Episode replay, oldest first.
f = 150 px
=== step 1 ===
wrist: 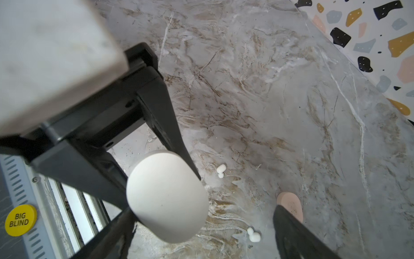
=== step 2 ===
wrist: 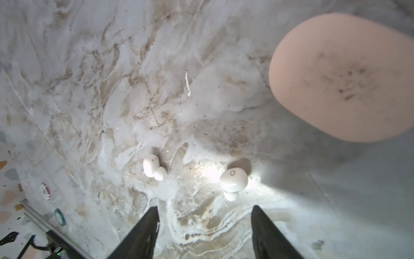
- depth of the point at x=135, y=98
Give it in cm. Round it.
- 15 centimeters
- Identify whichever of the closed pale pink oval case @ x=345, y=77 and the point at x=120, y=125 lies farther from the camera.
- The point at x=120, y=125
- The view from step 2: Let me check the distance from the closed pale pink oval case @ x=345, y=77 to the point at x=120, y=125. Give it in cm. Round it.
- 19 centimeters
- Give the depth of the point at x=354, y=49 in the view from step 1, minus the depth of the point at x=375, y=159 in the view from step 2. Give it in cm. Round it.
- 35 centimeters
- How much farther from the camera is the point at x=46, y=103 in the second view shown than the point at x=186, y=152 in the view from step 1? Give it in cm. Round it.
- 13 centimeters
